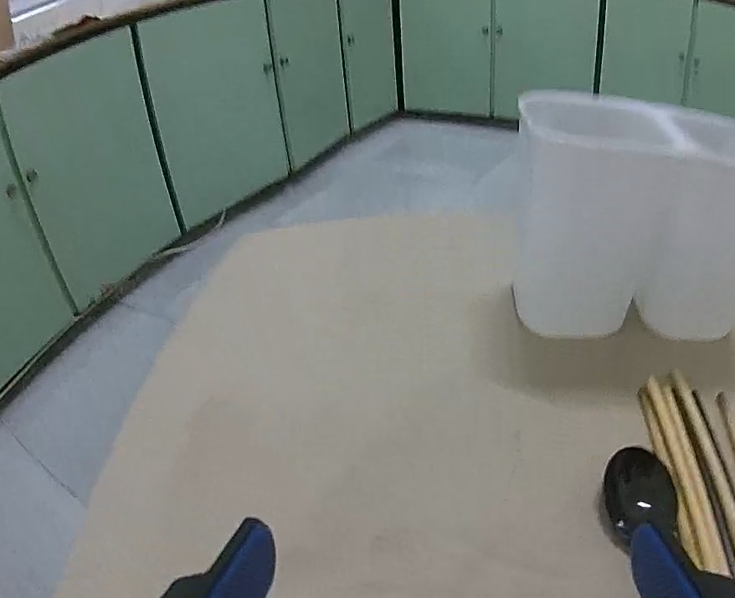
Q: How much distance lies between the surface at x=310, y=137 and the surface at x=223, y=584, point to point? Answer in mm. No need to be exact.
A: 1910
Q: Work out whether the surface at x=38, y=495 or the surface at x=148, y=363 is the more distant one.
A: surface at x=148, y=363
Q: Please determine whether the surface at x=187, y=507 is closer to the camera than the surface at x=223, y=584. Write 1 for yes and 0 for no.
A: 0
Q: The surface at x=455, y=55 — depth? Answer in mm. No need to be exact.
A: 2120
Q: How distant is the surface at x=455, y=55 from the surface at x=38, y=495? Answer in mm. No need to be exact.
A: 2202
